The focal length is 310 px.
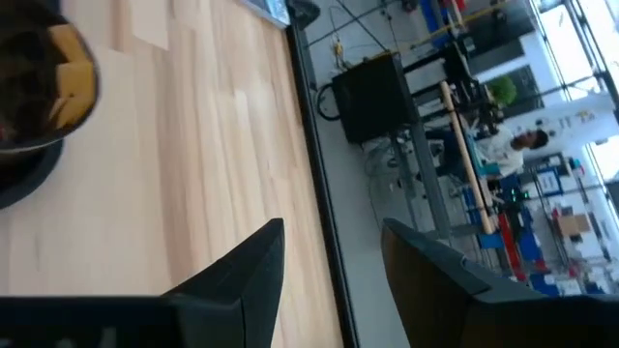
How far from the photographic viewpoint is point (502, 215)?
2.63 metres

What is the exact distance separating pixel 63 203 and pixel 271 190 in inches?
9.88

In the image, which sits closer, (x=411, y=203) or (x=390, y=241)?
(x=390, y=241)

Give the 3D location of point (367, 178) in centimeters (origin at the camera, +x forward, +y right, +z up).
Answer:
(287.8, 55.2, -1.7)

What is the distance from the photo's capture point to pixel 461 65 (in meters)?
2.83

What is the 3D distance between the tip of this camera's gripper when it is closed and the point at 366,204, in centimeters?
268.6

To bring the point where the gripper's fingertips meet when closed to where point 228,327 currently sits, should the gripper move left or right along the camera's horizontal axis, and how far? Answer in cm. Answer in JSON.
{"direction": "left", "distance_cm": 2.3}

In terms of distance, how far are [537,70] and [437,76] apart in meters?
1.02

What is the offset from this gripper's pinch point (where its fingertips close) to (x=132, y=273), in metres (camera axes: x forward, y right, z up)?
(0.158, -0.160, -0.065)

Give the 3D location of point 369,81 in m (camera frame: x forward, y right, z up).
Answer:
(2.515, 0.507, 0.764)

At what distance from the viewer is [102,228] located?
0.26 meters

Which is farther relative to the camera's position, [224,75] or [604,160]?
[604,160]

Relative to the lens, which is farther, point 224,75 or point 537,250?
point 537,250

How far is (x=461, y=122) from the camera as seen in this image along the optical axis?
2530 millimetres

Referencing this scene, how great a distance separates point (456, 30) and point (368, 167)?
1479 millimetres

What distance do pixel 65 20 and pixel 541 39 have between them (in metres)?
4.10

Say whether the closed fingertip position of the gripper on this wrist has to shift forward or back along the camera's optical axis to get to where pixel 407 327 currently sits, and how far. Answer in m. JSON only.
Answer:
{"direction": "back", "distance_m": 0.024}

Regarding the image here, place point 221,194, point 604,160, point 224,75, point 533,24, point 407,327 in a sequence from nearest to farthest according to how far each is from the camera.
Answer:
point 407,327 → point 221,194 → point 224,75 → point 533,24 → point 604,160

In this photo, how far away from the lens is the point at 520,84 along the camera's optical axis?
10.445 feet

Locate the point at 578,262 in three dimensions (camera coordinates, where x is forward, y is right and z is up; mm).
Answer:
(3216, 2827, -894)

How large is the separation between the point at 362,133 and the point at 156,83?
2.32m

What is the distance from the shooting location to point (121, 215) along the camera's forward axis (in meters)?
0.27

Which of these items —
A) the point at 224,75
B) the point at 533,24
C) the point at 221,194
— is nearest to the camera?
the point at 221,194

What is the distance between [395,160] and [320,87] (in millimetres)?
1031

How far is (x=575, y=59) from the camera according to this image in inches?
121.61

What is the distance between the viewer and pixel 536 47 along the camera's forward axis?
123.70 inches

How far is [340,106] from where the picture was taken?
2.63 metres
